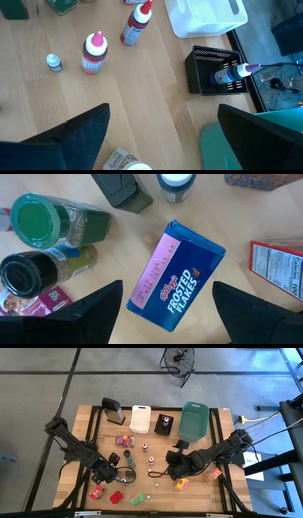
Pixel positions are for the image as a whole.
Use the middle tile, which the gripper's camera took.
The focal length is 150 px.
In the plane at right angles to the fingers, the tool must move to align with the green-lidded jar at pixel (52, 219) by 3.5 inches to the left and 1.8 inches up.
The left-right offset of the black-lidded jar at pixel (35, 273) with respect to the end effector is 4.6 inches to the left.
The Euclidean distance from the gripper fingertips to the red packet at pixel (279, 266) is 4.8 inches.
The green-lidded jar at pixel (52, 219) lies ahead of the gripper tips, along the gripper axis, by 1.1 inches.
